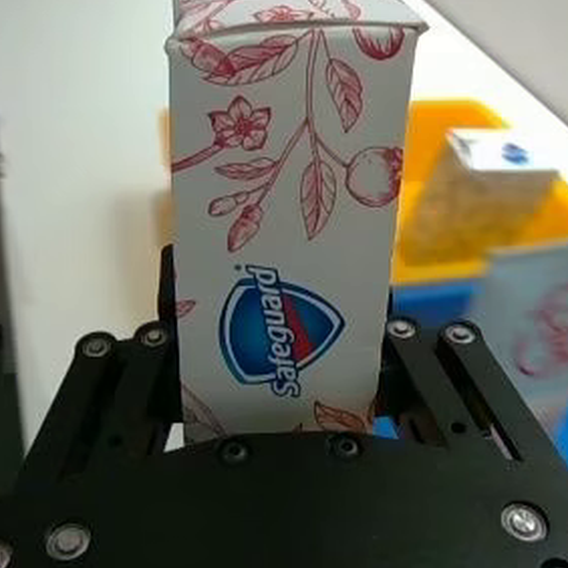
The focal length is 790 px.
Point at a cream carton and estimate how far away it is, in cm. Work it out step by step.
Position in the image: (285, 204)
Edge pixels: (170, 187), (399, 187)
Size in the image = 399 − 170 = 229 px
Real size ≈ 3.8 cm
Distance from the camera = focal length × real size / size in the image = 790 × 3.8 / 229 = 13.1 cm
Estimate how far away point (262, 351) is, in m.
0.141
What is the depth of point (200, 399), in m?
0.144
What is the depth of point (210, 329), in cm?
13.9
